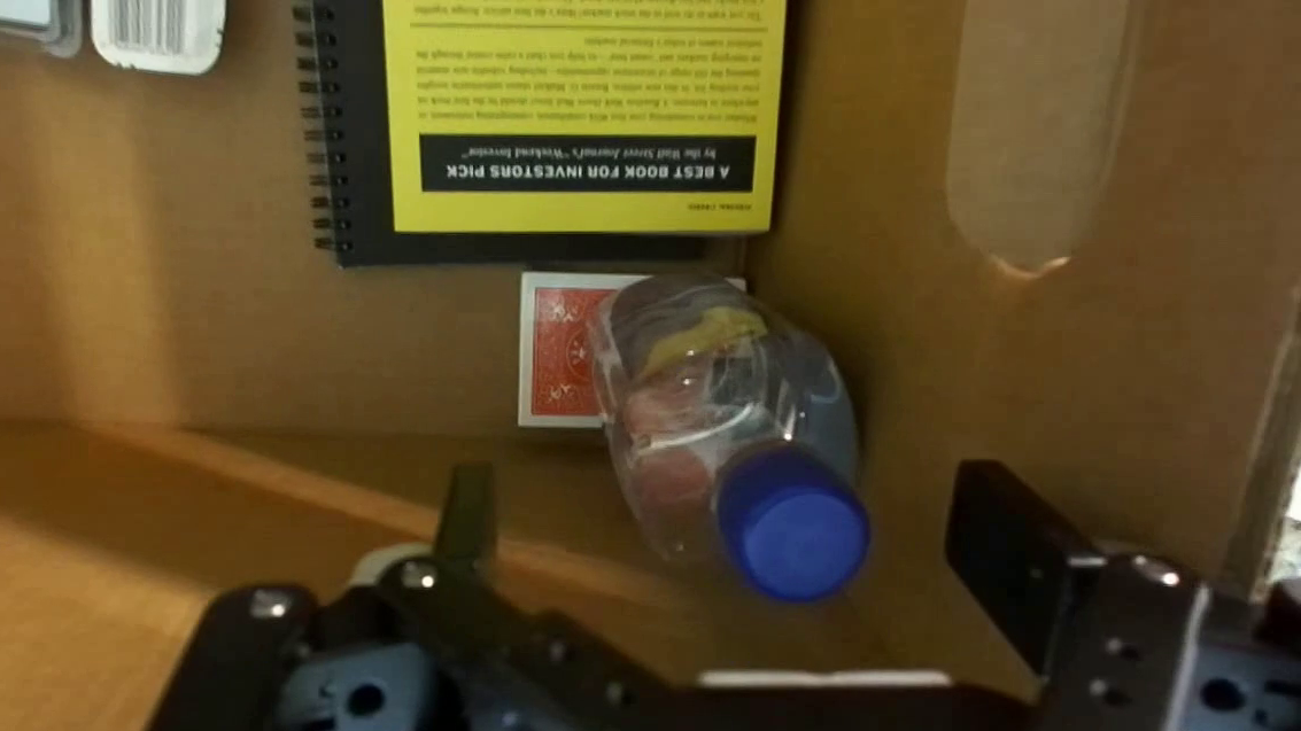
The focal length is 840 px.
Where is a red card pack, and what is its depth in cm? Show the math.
Location: (559, 355)
Edges: (579, 427), (584, 273)
Apparent span = sqrt((584 - 579)^2 + (427 - 273)^2) = 154 px
Actual span: about 6.5 cm
Depth = focal length * actual span / apparent span = 840 * 6.5 / 154 = 35.5 cm
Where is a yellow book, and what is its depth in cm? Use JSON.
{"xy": [585, 185], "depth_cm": 30.5}
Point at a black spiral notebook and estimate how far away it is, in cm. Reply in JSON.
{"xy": [366, 217], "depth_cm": 33.0}
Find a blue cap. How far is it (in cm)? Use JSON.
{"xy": [794, 522], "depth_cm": 17.5}
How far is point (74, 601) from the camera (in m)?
0.221
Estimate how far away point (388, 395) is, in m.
0.362
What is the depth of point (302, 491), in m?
0.304
